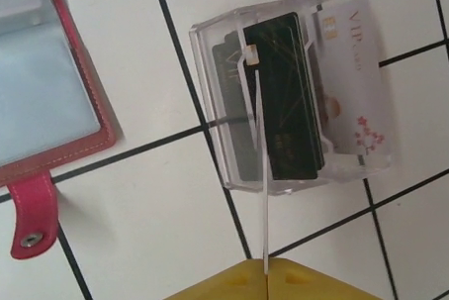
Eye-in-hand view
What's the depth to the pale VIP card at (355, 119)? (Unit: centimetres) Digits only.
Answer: 22.4
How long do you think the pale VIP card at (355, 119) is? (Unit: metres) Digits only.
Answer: 0.084
